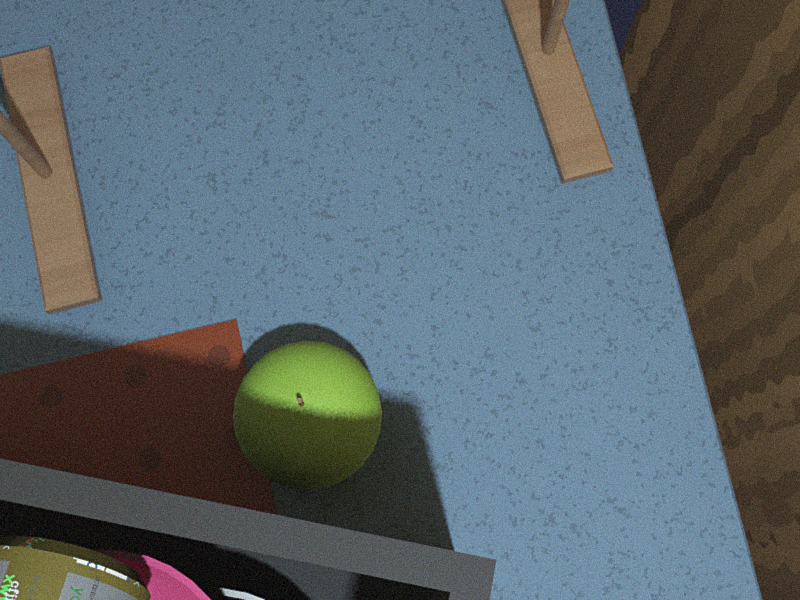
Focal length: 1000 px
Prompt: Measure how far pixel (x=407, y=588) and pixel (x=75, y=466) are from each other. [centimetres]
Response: 18.9 cm

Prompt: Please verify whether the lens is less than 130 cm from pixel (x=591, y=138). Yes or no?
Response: yes

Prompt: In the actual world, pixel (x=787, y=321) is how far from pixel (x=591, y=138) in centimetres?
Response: 19.8 cm

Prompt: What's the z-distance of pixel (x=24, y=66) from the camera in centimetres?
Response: 58.8 cm

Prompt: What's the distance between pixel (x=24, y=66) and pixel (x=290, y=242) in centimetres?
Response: 19.0 cm

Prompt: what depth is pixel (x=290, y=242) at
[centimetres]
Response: 57.3 cm

